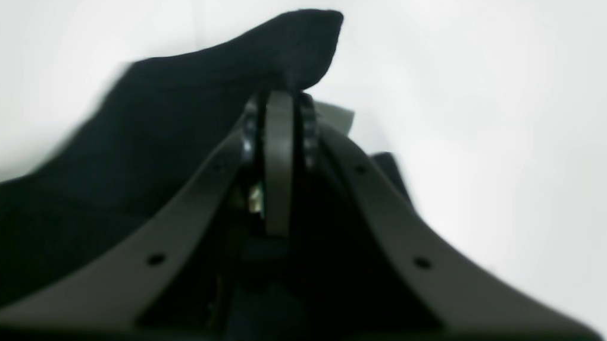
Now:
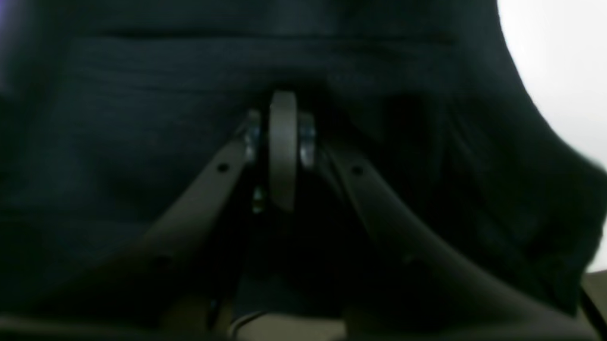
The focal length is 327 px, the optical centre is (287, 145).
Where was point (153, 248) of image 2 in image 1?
on the gripper
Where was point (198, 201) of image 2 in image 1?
on the gripper
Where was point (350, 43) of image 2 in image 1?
out of view
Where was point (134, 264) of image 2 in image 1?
on the gripper
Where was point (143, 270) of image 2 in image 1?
on the gripper
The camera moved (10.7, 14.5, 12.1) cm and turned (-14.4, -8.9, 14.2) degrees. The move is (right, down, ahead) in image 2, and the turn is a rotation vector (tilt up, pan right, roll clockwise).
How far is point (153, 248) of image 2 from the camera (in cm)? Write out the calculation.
In image 1: it moves with the camera, so can't triangulate
Estimated depth ≈ 6.1 cm
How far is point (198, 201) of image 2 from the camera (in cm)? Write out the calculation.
In image 1: it moves with the camera, so can't triangulate
Estimated depth ≈ 7.3 cm
